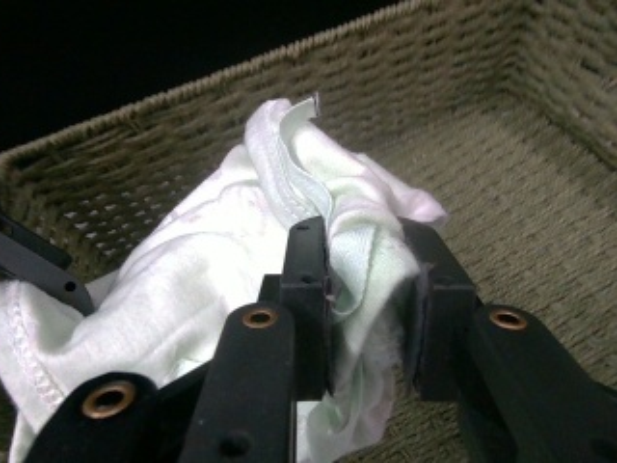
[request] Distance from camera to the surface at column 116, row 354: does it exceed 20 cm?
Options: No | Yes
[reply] No
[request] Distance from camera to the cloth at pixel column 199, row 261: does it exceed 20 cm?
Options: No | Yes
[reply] No
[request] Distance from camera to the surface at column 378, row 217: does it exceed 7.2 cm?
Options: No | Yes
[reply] Yes
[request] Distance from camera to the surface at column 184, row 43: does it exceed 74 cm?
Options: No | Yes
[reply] No
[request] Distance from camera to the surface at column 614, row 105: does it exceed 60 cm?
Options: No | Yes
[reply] No
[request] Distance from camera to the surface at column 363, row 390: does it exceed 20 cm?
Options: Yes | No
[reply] No
